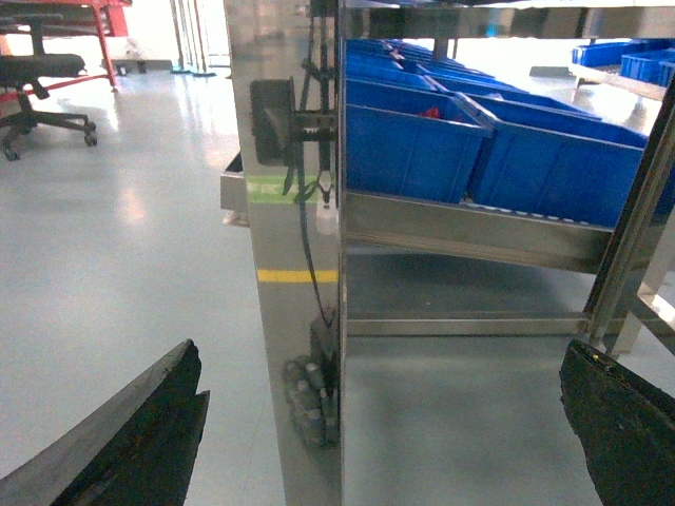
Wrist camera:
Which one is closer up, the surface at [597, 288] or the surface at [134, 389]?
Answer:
The surface at [134, 389].
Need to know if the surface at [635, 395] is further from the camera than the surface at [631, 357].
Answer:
No.
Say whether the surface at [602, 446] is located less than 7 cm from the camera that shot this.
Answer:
No.
